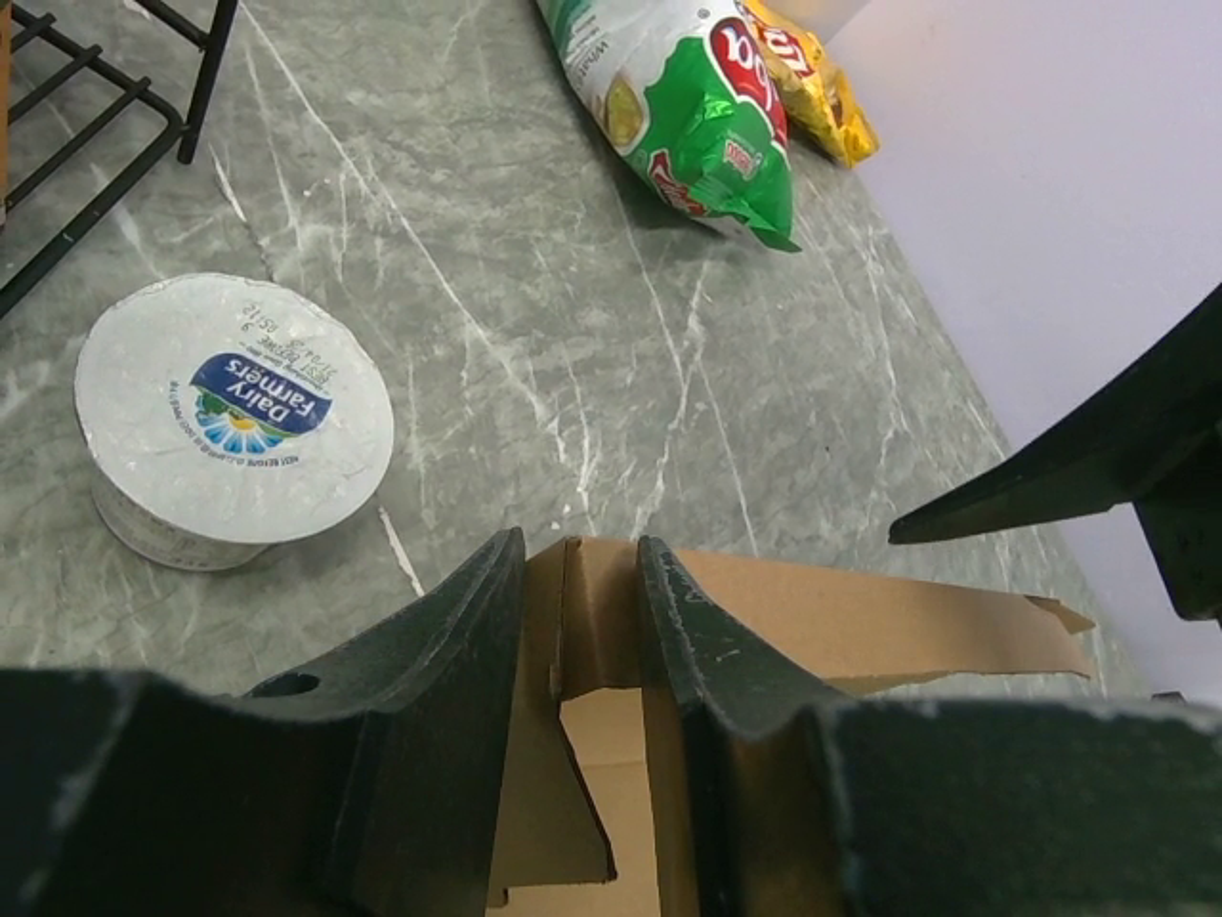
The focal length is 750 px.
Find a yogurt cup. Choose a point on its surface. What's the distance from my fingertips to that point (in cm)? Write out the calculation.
Where the fingertips would meet: pixel (578, 552), depth ≈ 14.9 cm
Yogurt cup: pixel (235, 415), depth ≈ 18.3 cm
Ahead = object depth - fingertip depth = 18.3 - 14.9 = 3.4 cm
Right of the fingertips ≈ -8.6 cm
Down from the fingertips ≈ -2.9 cm
Total distance = √(ahead² + right² + down²) = √(3.4² + (-8.6)² + (-2.9)²) = 9.7 cm
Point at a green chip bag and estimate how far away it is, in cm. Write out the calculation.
Location: (673, 77)
Edge pixels: (615, 146), (770, 81)
Size in pixels = √((770 - 615)² + (146 - 81)²) = 168 px
True size ≈ 8.7 cm
Depth = focal length · true size / size in pixels = 750 · 8.7 / 168 = 38.8 cm
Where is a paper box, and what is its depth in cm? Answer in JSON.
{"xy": [863, 631], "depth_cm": 19.1}
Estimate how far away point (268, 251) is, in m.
0.278
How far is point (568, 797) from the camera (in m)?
0.148
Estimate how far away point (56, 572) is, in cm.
19.9
